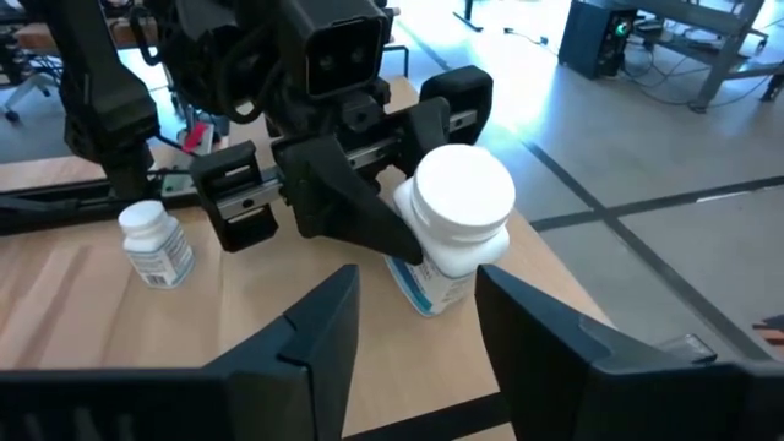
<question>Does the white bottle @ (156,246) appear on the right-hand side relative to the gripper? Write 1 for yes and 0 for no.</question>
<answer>0</answer>
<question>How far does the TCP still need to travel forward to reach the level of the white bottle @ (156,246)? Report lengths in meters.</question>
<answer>Looks like 0.248 metres.</answer>
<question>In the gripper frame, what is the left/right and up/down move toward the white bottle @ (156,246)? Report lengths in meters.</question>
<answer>Move the gripper 0.232 metres to the left and 0.102 metres down.</answer>
